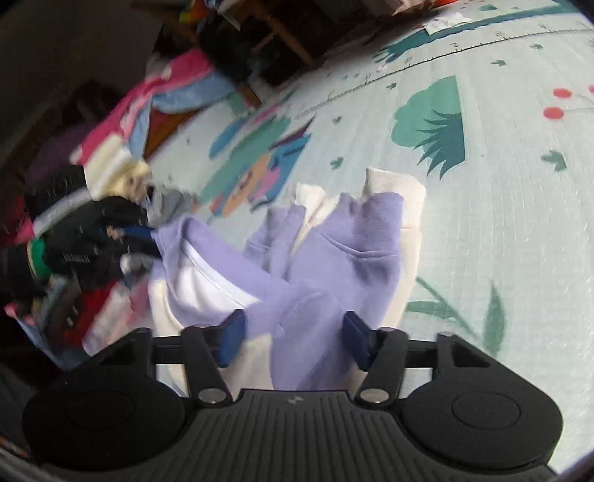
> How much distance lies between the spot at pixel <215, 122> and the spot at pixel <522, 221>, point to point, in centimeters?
The distance from the spot at pixel <215, 122> to the spot at pixel <522, 221> is 120.1 centimeters.
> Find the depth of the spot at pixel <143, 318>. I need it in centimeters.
In camera coordinates, the spot at pixel <143, 318> has a depth of 53.0 centimeters.
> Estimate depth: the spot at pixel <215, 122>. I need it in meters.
The spot at pixel <215, 122> lies at roughly 1.094 meters from the camera.
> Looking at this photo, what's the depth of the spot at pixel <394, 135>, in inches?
Relative to the camera, the spot at pixel <394, 135> sits at a depth of 12.1 inches.
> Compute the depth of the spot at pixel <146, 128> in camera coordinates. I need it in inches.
Along the camera's viewing axis, the spot at pixel <146, 128> is 34.3 inches out.
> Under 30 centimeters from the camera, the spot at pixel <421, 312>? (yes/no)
Yes.
